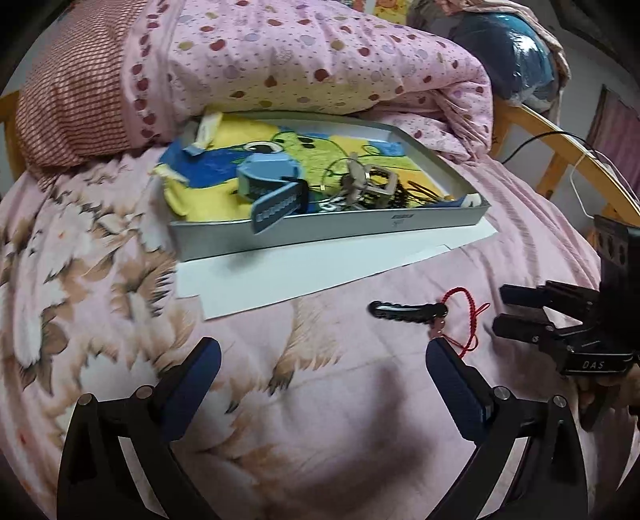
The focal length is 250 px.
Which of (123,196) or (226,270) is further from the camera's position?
(123,196)

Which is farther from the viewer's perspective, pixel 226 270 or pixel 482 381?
pixel 226 270

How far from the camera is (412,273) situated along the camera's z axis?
0.193 meters

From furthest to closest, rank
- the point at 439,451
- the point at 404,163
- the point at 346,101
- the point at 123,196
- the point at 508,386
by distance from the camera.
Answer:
the point at 404,163 → the point at 346,101 → the point at 123,196 → the point at 508,386 → the point at 439,451

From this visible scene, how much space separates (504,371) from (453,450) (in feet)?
0.267

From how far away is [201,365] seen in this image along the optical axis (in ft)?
0.282

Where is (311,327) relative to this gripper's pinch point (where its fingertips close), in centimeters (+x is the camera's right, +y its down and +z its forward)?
(-0.5, 0.0, 1.3)

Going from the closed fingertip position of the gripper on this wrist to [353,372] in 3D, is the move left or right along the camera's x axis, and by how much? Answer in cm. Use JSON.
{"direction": "right", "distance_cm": 1.8}

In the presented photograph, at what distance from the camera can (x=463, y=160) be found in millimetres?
423

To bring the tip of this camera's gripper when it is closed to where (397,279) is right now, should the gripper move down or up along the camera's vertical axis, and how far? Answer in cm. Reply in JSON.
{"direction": "up", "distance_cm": 2.7}

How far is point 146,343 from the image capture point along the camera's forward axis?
106 millimetres

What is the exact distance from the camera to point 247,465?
83mm

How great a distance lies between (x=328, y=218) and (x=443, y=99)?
0.446 meters

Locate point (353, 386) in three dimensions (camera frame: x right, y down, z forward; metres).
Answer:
(0.017, 0.063, 0.121)

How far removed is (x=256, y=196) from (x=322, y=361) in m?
0.125

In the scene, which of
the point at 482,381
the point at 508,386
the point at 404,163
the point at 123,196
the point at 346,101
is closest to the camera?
the point at 482,381

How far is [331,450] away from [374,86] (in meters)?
0.407

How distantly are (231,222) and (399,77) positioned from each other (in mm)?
339

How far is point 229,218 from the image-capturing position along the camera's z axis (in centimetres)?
19.3

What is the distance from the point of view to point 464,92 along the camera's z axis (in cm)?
33.6

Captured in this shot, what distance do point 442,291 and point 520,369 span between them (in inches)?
4.00

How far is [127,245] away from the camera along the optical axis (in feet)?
0.427

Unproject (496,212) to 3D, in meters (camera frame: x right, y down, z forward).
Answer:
(0.276, -0.090, 0.309)

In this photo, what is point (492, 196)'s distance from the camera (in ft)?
1.130

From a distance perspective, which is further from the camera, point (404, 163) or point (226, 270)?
point (404, 163)

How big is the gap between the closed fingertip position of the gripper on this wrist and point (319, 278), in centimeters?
5.0

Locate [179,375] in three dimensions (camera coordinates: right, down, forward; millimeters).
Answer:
(-52, 39, 73)
